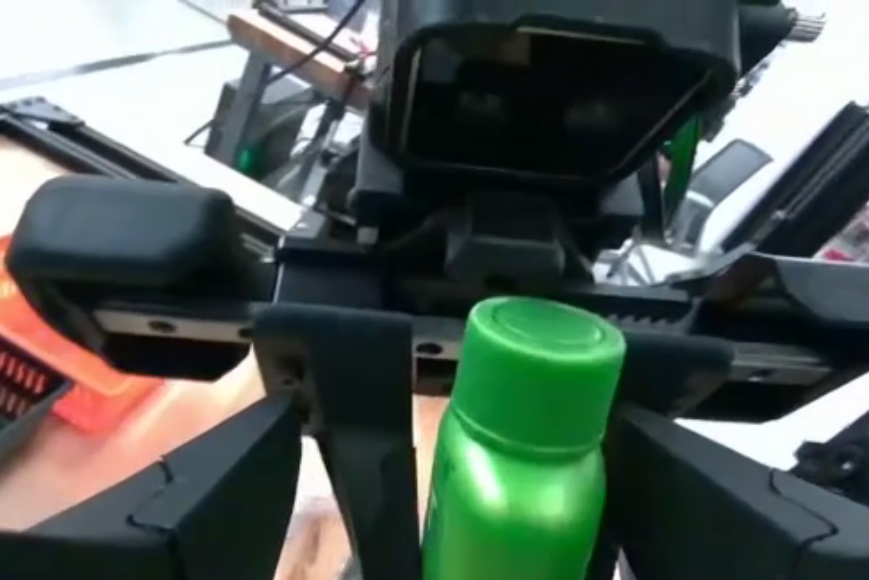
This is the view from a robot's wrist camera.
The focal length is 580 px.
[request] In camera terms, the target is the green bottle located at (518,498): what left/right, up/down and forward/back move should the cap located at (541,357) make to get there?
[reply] left: 0.2cm, then down: 1.8cm, then forward: 0.2cm
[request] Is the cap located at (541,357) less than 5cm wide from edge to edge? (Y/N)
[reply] Y
